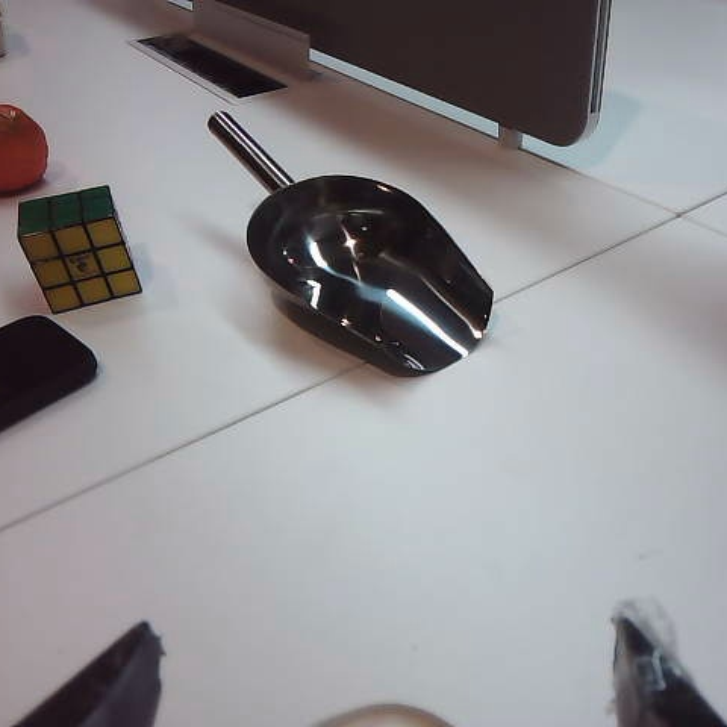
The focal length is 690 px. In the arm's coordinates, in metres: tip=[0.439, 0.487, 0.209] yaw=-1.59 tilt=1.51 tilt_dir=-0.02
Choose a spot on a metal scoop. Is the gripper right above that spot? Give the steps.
Metal scoop: at (367, 273)
Spot straight below the gripper: below the image
Error right in the image ≈ -0.056 m
Error up in the image ≈ 0.338 m
Image right, in the arm's axes = (cos(yaw), sin(yaw)) = (cos(-1.59), sin(-1.59)) = (-0.019, -1.000)
Image up, in the arm's axes = (-sin(yaw), cos(yaw)) = (1.000, -0.019)
Move = error right × image right + error up × image up = -0.056 × (-0.019, -1.000) + 0.338 × (1.000, -0.019) = (0.339, 0.050) m
New position = tip + move = (0.439, 0.487) + (0.339, 0.050) = (0.778, 0.537) m
Distance to move = √(0.339² + 0.050²) = 0.343 m
Lined up (within 0.02 m)? 0.343 ≥ 0.02, so no
